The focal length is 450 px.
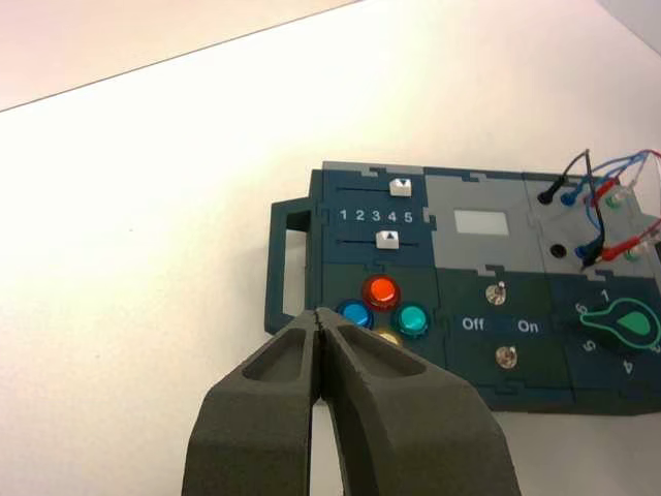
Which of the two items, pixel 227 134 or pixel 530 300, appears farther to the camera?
pixel 227 134

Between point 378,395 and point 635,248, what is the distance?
441 millimetres

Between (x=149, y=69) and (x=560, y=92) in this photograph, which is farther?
(x=560, y=92)

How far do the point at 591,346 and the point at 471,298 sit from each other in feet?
0.335

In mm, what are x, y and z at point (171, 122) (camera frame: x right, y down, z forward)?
(-200, -159, 548)

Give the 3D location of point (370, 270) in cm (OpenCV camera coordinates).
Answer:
(3.3, 1.9, 39.3)

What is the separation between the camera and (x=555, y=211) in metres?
0.445

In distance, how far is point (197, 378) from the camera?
41.6cm

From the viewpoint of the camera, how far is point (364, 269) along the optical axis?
393mm

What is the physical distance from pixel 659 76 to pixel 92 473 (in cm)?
85.4

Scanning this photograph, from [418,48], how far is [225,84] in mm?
282

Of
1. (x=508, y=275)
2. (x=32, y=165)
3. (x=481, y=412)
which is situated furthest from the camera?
(x=32, y=165)

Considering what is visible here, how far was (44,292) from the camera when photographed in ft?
1.418

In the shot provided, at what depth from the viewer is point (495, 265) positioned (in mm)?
411

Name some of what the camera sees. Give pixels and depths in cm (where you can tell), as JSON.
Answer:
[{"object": "pale window", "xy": [480, 222]}, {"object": "top switch", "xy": [496, 293], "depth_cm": 39.6}, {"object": "bottom switch", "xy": [506, 357], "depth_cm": 37.1}, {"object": "red button", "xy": [381, 291], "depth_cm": 37.5}]

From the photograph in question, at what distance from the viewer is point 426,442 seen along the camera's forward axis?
2.81 inches

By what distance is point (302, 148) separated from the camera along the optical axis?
55.2 centimetres

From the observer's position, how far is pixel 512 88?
636mm
